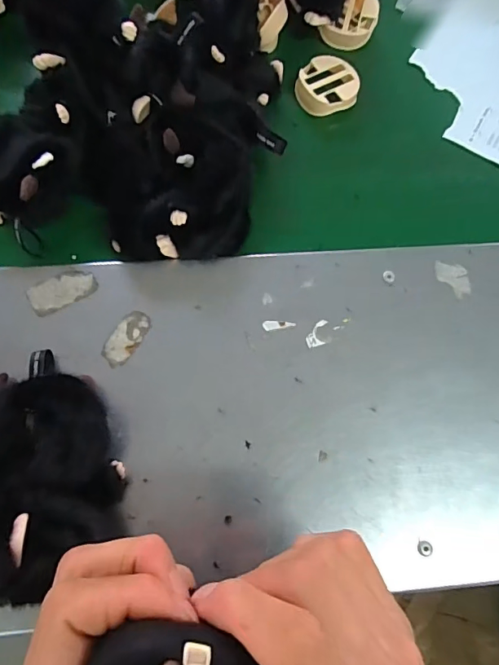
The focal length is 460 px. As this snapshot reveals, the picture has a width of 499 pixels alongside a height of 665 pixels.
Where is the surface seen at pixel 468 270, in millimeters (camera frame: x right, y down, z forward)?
(171, -48, 358)

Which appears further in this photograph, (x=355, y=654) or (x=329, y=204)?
(x=329, y=204)

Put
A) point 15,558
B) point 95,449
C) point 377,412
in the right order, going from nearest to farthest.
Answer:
point 15,558, point 95,449, point 377,412

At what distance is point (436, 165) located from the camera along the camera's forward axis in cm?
42.4

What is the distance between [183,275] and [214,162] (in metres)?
0.086

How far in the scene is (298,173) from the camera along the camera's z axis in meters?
0.404

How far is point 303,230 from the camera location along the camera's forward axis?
0.393 meters

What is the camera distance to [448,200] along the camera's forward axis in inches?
16.27

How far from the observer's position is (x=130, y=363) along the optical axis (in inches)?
12.79

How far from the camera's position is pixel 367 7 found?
17.31 inches

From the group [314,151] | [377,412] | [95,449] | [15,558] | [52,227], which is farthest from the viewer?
[314,151]

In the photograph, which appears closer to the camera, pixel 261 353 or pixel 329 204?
pixel 261 353

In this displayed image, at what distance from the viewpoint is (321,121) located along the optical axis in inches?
16.81

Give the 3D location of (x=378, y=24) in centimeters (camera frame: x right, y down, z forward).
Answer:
(13.0, -31.0, 46.1)

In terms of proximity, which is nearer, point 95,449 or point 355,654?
point 355,654

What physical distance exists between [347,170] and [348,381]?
20.2 cm

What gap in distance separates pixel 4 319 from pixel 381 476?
286mm

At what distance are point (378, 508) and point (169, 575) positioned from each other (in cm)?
17.5

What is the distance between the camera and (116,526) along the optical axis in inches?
11.15

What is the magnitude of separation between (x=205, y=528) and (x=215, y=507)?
0.014 meters

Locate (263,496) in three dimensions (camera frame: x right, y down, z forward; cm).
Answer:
(0.9, 10.7, 30.0)

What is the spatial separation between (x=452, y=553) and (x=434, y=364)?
12.5cm

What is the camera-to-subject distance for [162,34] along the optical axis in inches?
13.91
